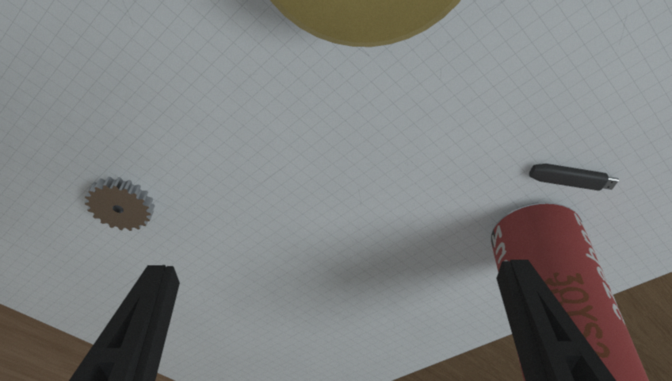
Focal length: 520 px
1. How far to go forward till I'm level with the can at column 570, row 279 (millimetres)? Leave out the unit.
81
2. How far away along the pointing direction is the spot at pixel column 440, row 86 from the gripper fingertips (millimetres)? Leave out the unit.
143
3. How far left/right must the TCP travel to sit in line with the can at column 570, row 279 (millimetres)?
right 116
4. Give me the depth of the gear at column 120, row 203. (Unit: millimetres) Leave out the unit.
304
